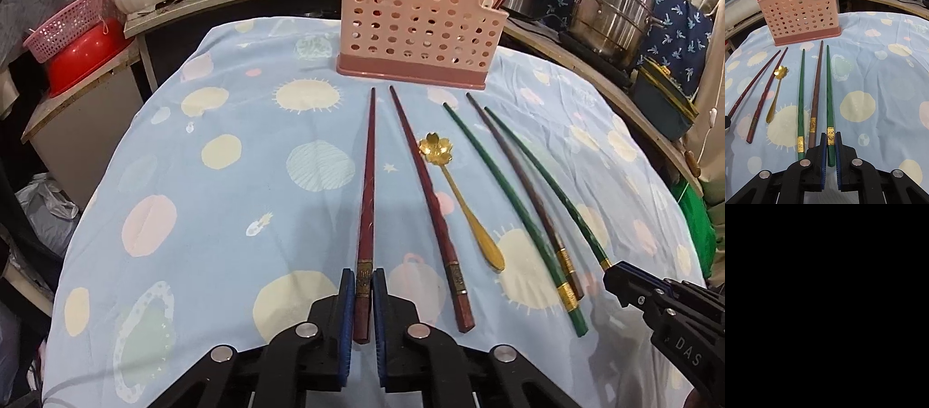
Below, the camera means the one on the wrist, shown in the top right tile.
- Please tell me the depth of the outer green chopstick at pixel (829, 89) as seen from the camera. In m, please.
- approximately 0.187 metres
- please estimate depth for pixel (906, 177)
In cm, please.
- approximately 5.6 centimetres
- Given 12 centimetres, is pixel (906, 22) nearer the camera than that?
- no
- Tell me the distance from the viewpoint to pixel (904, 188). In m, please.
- approximately 0.048 metres
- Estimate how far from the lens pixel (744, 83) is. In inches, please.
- approximately 9.8 inches
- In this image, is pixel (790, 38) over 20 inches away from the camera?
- no
